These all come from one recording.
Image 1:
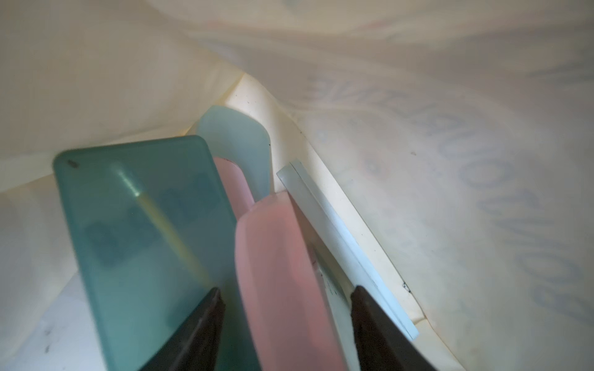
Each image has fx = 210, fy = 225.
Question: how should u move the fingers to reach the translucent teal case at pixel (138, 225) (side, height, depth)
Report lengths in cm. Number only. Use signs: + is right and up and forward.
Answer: [-6.5, +3.3, +0.9]

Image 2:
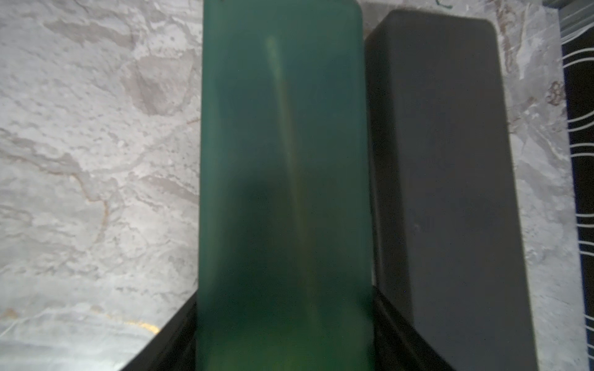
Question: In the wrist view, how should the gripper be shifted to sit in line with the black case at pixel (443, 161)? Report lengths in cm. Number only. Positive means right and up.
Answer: [+7.3, +5.2]

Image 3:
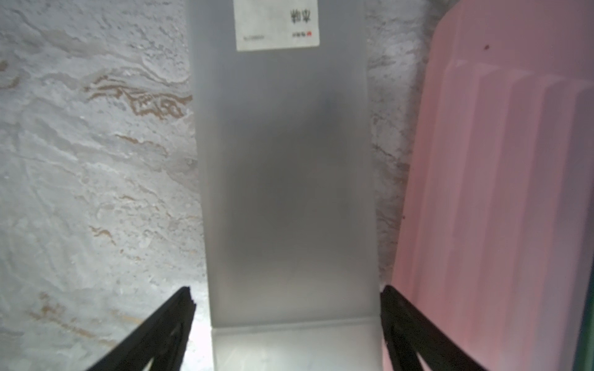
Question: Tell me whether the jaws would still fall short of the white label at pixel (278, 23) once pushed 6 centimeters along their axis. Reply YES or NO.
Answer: NO

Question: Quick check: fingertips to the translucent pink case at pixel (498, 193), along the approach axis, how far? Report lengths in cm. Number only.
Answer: 2.2

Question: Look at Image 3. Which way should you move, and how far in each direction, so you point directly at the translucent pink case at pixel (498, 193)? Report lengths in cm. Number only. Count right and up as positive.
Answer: [+9.6, +4.1]

